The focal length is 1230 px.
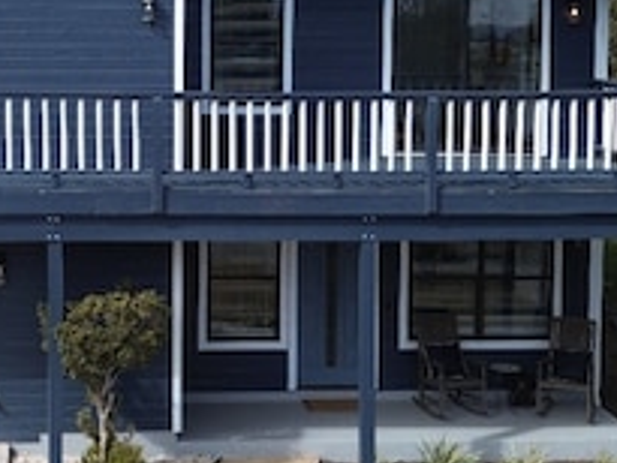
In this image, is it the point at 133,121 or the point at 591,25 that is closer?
the point at 133,121

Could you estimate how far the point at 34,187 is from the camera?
1058cm

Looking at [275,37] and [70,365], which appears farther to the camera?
[275,37]

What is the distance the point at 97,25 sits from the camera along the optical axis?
11.6 m

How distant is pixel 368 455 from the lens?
11130 mm

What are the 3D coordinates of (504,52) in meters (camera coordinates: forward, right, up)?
(13.21, 2.04, 1.90)

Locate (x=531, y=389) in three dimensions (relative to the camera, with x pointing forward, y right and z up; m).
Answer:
(13.23, 2.25, -1.60)

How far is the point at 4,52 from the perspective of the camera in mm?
11437

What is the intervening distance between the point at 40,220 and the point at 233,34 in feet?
11.1

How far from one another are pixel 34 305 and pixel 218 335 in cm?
221

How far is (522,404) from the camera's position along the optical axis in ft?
43.6

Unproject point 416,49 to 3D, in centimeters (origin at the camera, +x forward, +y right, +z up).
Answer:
(1305, 112, 192)

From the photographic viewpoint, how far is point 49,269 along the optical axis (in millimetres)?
10653

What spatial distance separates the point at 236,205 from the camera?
10770mm

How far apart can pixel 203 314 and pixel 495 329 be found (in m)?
3.16

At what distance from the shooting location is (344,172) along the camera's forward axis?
36.9ft

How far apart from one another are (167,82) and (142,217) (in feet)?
5.51

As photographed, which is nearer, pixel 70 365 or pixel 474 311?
pixel 70 365

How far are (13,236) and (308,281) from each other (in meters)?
3.77

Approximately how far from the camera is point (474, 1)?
1306cm

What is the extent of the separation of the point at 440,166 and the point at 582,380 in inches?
129
